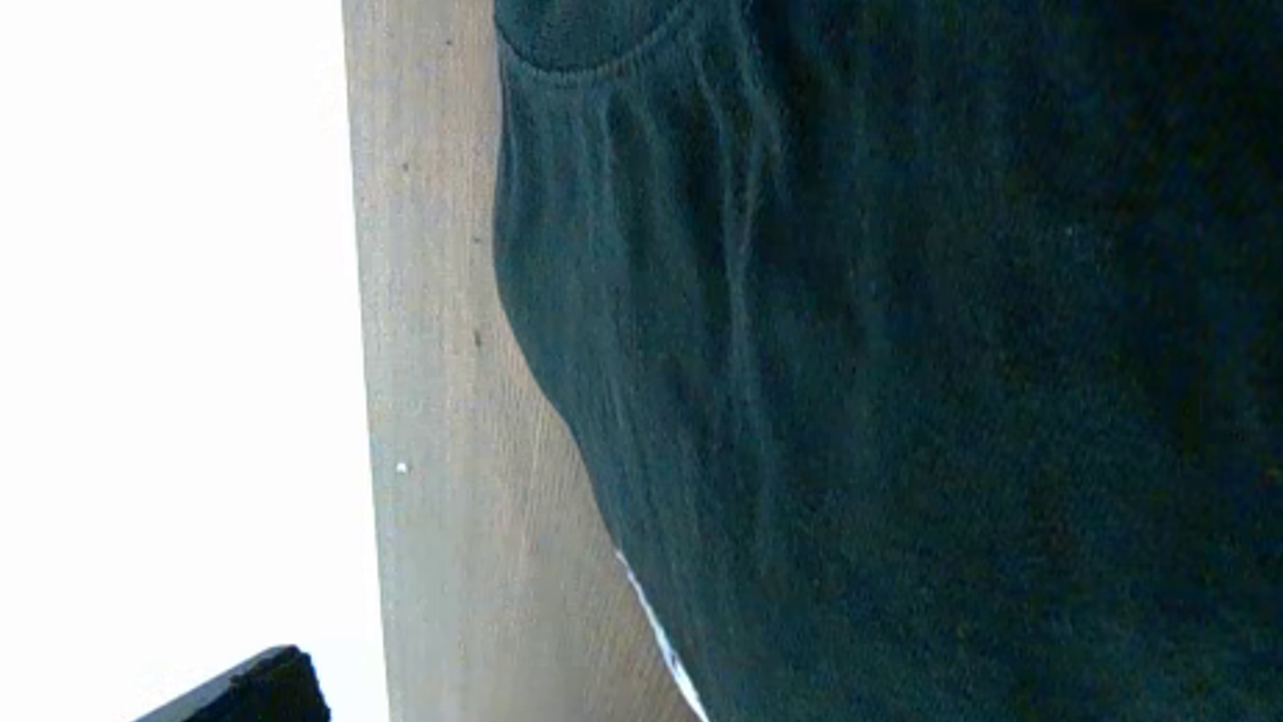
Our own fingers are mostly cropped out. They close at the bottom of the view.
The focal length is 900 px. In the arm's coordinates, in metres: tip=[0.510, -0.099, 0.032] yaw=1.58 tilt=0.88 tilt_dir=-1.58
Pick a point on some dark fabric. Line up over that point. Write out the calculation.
Dark fabric: pixel (1067, 340)
Going straight down, the gripper lands at: (807, 660)
Gap right in the image: about 0.021 m
Gap up in the image: about 0.044 m
Image right, in the arm's axes = (cos(yaw), sin(yaw)) = (cos(1.58), sin(1.58)) = (-0.009, 1.000)
Image up, in the arm's axes = (-sin(yaw), cos(yaw)) = (-1.000, -0.009)
Move = gap right * image right + gap up * image up = 0.021 * (-0.009, 1.000) + 0.044 * (-1.000, -0.009) = (-0.044, 0.021) m
New position = tip + move = (0.510, -0.099) + (-0.044, 0.021) = (0.466, -0.078) m
Length of the move = sqrt((-0.044)^2 + 0.021^2) = 0.049 m
Lined up already (within 0.02 m)? 0.049 >= 0.02, so no
